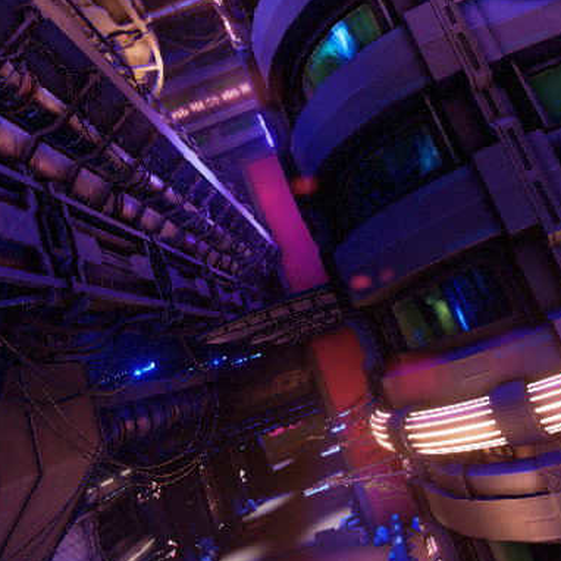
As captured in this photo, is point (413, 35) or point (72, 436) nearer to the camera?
point (413, 35)

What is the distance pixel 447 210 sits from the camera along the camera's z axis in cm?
784

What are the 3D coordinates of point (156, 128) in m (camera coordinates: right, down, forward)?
(-3.39, -4.32, 13.36)

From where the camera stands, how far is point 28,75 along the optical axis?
31.3ft

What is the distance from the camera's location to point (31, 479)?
1253cm

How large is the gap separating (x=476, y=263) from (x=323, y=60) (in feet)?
18.8

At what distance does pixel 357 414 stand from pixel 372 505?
533 cm

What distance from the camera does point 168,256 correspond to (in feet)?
60.2

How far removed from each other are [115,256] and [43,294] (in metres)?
3.44

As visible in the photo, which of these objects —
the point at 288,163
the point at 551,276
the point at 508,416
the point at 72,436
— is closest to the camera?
the point at 508,416

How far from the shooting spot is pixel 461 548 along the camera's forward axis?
1041cm

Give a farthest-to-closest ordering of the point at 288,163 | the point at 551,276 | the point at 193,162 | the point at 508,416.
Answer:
the point at 193,162
the point at 288,163
the point at 551,276
the point at 508,416

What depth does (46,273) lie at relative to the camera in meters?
9.63

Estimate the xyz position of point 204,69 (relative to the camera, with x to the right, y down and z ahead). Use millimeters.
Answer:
(-6950, -20160, 44155)

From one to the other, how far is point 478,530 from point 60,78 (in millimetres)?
12093

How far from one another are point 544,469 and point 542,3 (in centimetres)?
816

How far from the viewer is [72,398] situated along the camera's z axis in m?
10.8

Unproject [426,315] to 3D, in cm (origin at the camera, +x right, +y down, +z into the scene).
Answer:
(296, 66, 920)

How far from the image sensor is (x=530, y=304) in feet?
25.2

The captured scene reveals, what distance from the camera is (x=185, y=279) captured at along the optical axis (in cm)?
1754

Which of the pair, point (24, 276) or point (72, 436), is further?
point (72, 436)

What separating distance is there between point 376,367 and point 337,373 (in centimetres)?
2017

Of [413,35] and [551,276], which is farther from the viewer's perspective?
[413,35]
